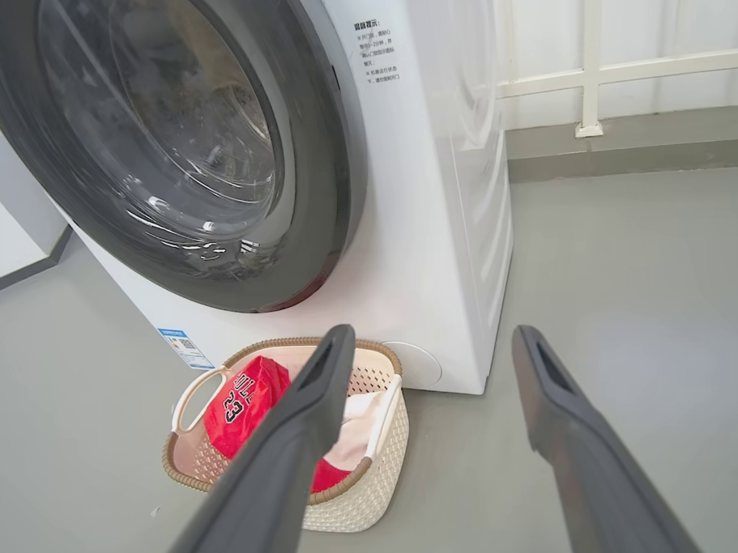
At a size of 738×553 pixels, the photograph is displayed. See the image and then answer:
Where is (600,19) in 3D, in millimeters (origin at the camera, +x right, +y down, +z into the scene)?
(574, -645, 910)

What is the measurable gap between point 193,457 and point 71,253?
4.853ft

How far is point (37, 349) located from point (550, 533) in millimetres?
1330

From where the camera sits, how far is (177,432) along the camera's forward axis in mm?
552

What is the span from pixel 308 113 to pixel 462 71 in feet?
0.68

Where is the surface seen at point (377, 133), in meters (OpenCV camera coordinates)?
(0.008, -0.139, 0.386)

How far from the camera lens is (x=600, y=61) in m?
1.00

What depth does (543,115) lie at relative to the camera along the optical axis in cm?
112.8

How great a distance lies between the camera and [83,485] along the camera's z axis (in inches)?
29.07

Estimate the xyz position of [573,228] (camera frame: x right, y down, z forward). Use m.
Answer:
(0.472, -0.111, 0.873)

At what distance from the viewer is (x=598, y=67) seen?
956 mm

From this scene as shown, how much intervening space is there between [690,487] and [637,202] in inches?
27.00

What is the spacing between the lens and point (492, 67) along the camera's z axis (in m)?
0.62

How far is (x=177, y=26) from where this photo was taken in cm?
40.4

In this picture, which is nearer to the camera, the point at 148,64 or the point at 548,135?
the point at 148,64

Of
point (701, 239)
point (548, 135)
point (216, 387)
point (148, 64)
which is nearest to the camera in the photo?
point (148, 64)

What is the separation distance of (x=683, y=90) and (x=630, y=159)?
0.962 feet

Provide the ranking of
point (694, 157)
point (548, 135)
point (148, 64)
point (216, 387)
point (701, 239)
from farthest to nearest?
point (548, 135) → point (694, 157) → point (701, 239) → point (216, 387) → point (148, 64)

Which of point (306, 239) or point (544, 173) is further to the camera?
point (544, 173)

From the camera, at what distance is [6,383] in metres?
1.08

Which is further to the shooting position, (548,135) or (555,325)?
(548,135)

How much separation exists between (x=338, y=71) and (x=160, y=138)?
335 millimetres

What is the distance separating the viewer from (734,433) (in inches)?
17.30
